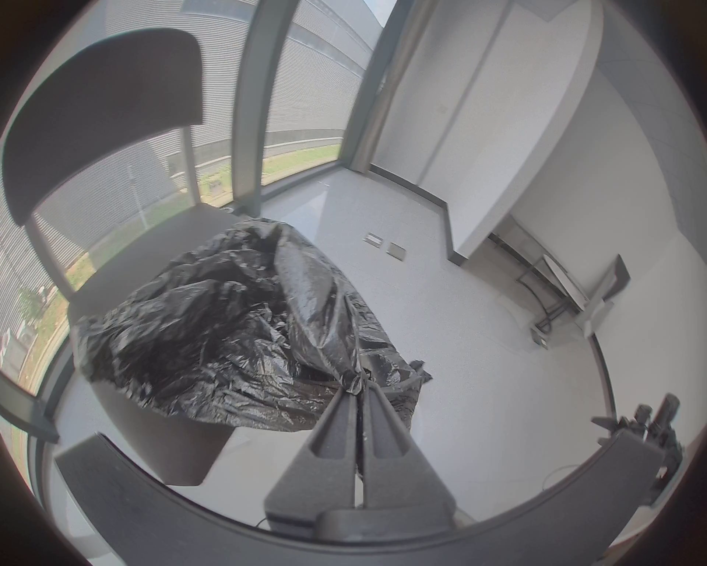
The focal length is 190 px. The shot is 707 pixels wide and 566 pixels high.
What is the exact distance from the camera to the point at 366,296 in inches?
32.12

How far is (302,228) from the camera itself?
1.008 meters

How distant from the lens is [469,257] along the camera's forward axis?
1201 mm
